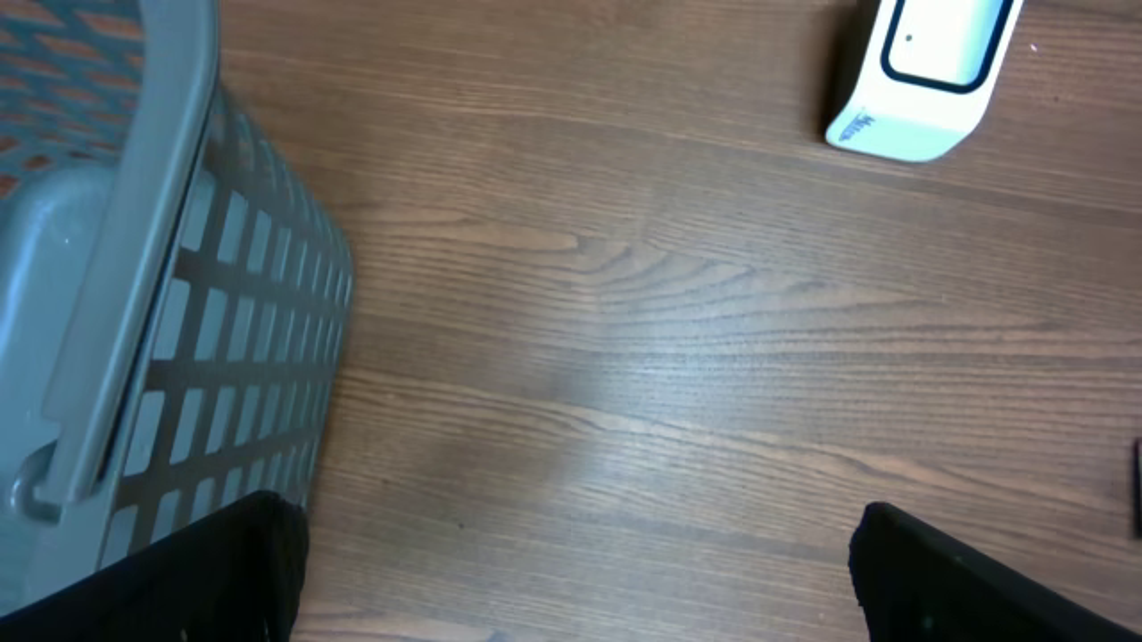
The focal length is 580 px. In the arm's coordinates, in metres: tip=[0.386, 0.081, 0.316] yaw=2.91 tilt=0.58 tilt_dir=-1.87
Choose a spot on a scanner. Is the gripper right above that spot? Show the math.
Scanner: at (926, 72)
Going straight down, the gripper lands at: (551, 423)
Offset right in the image ≈ 0.243 m
Offset up in the image ≈ 0.235 m
Image right, in the arm's axes = (cos(yaw), sin(yaw)) = (cos(2.91), sin(2.91)) = (-0.973, 0.230)
Image up, in the arm's axes = (-sin(yaw), cos(yaw)) = (-0.230, -0.973)
Move = offset right × image right + offset up × image up = 0.243 × (-0.973, 0.230) + 0.235 × (-0.230, -0.973) = (-0.290, -0.173) m
Target = tip + move = (0.386, 0.081) + (-0.290, -0.173) = (0.096, -0.092) m
Length of the move = √((-0.290)² + (-0.173)²) = 0.338 m
Lined up (within 0.02 m)? 0.338 ≥ 0.02, so no
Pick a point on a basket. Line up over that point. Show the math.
Basket: at (127, 304)
Going straight down, the gripper lands at: (551, 423)
Offset right in the image ≈ -0.102 m
Offset up in the image ≈ 0.041 m
Image right, in the arm's axes = (cos(yaw), sin(yaw)) = (cos(2.91), sin(2.91)) = (-0.973, 0.230)
Image up, in the arm's axes = (-sin(yaw), cos(yaw)) = (-0.230, -0.973)
Move = offset right × image right + offset up × image up = -0.102 × (-0.973, 0.230) + 0.041 × (-0.230, -0.973) = (0.090, -0.063) m
Target = tip + move = (0.386, 0.081) + (0.090, -0.063) = (0.476, 0.018) m
Length of the move = √(0.090² + (-0.063)²) = 0.110 m
Already lined up (within 0.02 m)? 0.110 ≥ 0.02, so no
